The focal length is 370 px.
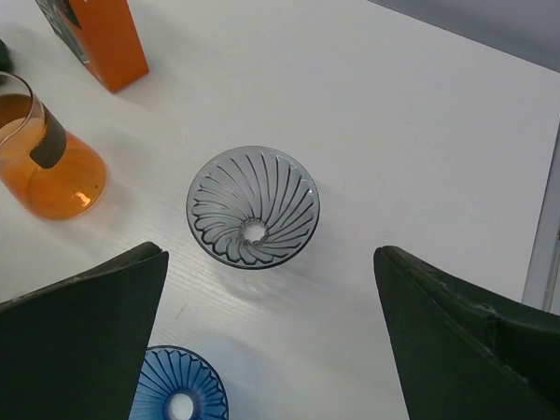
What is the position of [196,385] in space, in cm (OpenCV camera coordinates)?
(-6.7, 14.1, 29.3)

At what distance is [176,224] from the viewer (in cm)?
37.9

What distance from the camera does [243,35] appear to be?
18.90 inches

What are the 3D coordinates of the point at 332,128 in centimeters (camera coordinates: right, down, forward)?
(6.2, -9.7, 43.3)

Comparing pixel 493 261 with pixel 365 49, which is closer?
pixel 493 261

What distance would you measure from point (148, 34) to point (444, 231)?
17.29 inches

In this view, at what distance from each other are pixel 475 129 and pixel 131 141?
16.09 inches

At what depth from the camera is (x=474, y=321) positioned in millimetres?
78

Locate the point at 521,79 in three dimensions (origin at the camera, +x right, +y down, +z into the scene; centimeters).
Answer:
(31.6, -17.0, 47.6)

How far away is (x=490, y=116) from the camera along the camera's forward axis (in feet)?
1.483

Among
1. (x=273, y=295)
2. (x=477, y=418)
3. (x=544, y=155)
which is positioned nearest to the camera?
(x=477, y=418)

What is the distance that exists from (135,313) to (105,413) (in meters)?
0.029

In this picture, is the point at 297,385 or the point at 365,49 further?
the point at 365,49

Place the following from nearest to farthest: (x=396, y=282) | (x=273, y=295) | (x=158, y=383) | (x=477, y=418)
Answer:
(x=477, y=418), (x=396, y=282), (x=158, y=383), (x=273, y=295)

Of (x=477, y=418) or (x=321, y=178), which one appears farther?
(x=321, y=178)

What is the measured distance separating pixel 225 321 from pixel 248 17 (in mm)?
397

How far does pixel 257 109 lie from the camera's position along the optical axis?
1.435ft

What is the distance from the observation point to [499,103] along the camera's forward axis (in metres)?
0.460

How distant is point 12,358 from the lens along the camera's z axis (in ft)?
0.207

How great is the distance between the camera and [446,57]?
484 millimetres

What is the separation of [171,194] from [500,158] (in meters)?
0.381

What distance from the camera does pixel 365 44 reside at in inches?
19.08
